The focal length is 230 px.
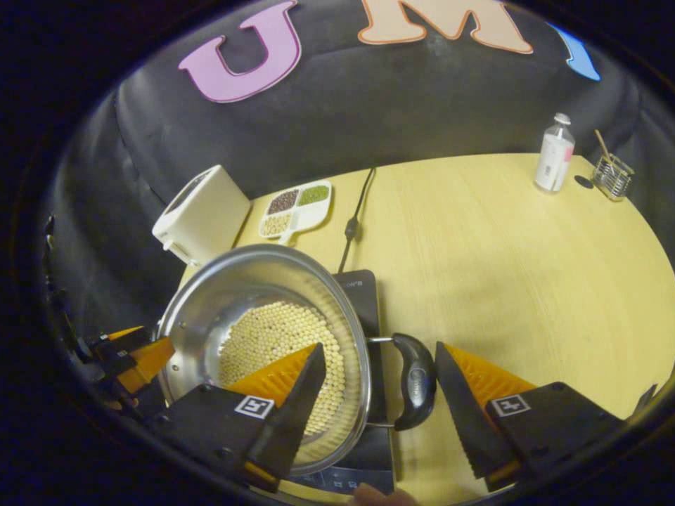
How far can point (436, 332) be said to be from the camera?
0.752ft

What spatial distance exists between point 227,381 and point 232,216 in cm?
37.0

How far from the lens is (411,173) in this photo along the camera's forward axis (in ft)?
1.408

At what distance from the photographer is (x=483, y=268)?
254 millimetres

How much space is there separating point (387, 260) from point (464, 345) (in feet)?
0.558

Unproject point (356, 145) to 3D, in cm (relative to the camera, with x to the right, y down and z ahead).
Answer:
(2.9, -25.9, 42.7)

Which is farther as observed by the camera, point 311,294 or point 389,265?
point 389,265

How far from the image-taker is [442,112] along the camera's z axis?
32.9cm

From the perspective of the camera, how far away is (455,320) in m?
0.229

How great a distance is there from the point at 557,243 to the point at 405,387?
0.337m

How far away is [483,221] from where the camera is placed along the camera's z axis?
0.300 meters

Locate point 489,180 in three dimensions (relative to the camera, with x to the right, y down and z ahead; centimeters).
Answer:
(29.2, -17.1, 35.1)

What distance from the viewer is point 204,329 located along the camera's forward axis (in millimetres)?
247

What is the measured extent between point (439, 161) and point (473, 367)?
485 mm

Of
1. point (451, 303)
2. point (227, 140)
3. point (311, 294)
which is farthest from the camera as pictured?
point (227, 140)

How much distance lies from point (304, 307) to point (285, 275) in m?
0.046

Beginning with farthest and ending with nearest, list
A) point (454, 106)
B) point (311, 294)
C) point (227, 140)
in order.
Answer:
point (227, 140), point (454, 106), point (311, 294)

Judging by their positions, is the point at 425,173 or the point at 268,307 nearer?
the point at 268,307

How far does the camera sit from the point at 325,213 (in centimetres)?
40.0

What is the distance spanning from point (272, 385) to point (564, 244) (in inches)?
16.36

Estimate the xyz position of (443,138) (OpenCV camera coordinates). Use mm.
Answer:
(213, -287, 387)

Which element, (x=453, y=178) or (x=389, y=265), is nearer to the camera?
(x=389, y=265)

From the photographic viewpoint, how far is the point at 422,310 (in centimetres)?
25.3
